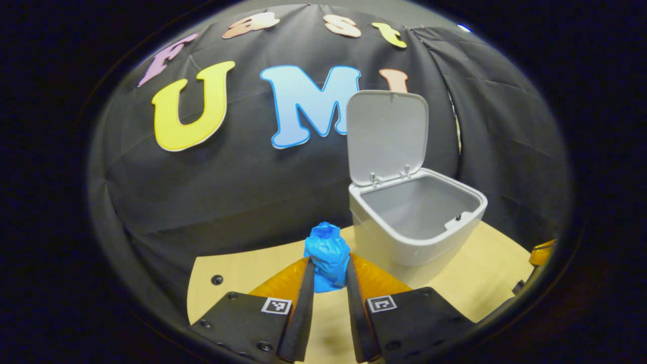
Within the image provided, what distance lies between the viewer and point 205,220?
48.9 cm

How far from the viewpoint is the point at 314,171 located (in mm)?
525

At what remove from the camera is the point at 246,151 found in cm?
44.7

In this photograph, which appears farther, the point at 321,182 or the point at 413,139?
the point at 321,182

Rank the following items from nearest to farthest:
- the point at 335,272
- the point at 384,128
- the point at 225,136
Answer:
the point at 335,272, the point at 384,128, the point at 225,136

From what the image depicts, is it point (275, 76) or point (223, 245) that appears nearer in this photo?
point (275, 76)

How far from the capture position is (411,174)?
0.364m

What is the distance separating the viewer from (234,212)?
0.508 meters

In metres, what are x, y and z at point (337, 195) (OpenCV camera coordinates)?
(0.044, 0.042, 0.578)

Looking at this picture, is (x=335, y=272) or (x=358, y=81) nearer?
(x=335, y=272)

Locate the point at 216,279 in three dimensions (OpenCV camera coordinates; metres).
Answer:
(-0.407, 0.400, 0.401)

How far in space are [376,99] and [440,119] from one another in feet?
1.908

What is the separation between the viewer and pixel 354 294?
2.84 inches

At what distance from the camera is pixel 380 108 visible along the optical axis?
274 mm

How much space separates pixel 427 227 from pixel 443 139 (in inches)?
21.95

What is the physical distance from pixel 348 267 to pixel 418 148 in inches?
14.08

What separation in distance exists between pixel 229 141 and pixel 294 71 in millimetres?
324

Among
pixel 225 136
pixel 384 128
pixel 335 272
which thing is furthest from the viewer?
pixel 225 136

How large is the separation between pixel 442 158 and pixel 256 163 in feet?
2.768

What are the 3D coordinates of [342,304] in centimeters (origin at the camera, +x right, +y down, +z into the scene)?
(4.7, 37.1, 32.9)

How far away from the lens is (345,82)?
442mm

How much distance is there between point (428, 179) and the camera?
0.355 meters

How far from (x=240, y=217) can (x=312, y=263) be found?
0.503m
